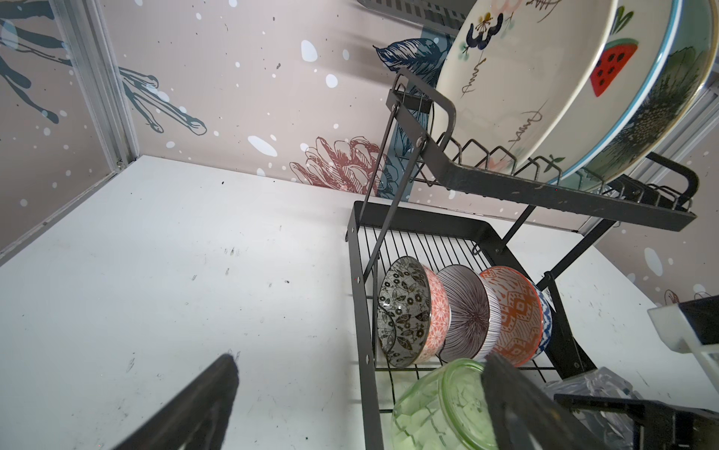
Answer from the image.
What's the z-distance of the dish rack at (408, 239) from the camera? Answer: 48.6 cm
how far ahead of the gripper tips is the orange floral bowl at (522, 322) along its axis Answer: 15.2 cm
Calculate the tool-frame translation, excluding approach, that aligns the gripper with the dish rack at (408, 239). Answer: Right by 10.2 cm, then down by 16.3 cm
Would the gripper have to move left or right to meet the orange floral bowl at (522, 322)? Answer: Right
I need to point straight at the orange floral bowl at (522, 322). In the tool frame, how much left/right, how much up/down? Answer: Right by 19.8 cm, then down by 14.8 cm
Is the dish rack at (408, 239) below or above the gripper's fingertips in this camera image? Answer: Above
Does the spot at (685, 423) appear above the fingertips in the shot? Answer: No
